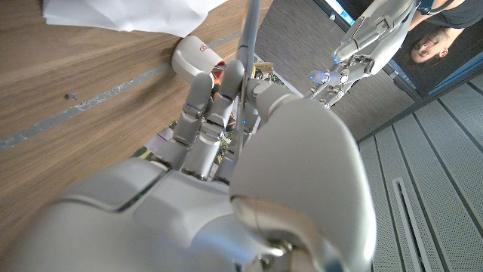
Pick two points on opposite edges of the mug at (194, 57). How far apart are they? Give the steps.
Real size ≈ 8.8 cm
Edges: (179, 75), (207, 44)
Apparent size = √((207 − 179)² + (75 − 44)²) = 42 px
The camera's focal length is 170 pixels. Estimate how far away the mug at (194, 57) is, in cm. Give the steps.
Distance = focal length × real size / apparent size = 170 × 8.8 / 42 = 35.6 cm
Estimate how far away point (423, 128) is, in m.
1.54
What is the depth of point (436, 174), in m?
1.23
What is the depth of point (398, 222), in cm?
124.1
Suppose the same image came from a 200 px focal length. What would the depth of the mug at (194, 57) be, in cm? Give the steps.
Distance = focal length × real size / apparent size = 200 × 8.8 / 42 = 41.9 cm
